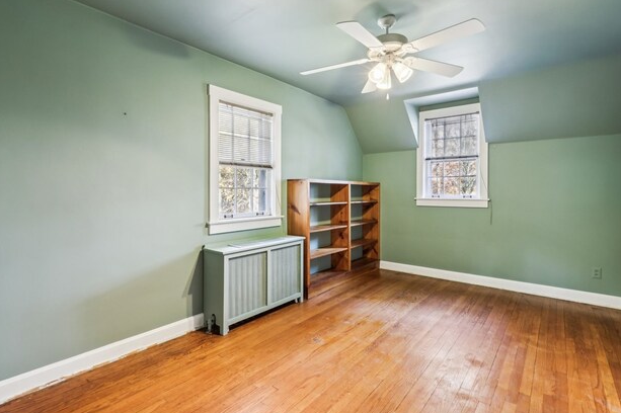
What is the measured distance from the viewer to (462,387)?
216 centimetres

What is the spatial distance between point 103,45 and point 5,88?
0.74m

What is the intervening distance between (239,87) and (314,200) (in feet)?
5.96

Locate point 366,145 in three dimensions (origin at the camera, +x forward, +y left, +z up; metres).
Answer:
(5.46, -0.95, 1.04)

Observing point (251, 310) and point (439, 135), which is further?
point (439, 135)

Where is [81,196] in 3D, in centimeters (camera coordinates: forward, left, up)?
(240, 169, 7)

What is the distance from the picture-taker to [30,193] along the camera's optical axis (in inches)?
85.7

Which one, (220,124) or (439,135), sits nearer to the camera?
(220,124)

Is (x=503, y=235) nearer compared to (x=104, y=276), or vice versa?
(x=104, y=276)

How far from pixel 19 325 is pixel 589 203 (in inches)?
217

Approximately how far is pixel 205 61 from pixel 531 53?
123 inches

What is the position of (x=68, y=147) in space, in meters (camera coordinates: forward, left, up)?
(2.33, 1.74, 0.43)

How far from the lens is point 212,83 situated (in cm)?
323

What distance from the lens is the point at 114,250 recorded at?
2576mm

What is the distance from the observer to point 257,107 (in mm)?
3669

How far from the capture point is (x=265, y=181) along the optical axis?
390cm

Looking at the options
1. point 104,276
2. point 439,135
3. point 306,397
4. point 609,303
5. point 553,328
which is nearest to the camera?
point 306,397

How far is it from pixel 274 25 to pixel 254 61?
2.58 feet

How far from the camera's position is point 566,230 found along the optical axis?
154 inches

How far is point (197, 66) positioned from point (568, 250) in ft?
15.4

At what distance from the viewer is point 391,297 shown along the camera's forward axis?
3981mm

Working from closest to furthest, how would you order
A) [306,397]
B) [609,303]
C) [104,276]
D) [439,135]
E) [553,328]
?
[306,397] < [104,276] < [553,328] < [609,303] < [439,135]

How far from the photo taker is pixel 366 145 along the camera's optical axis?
17.9ft
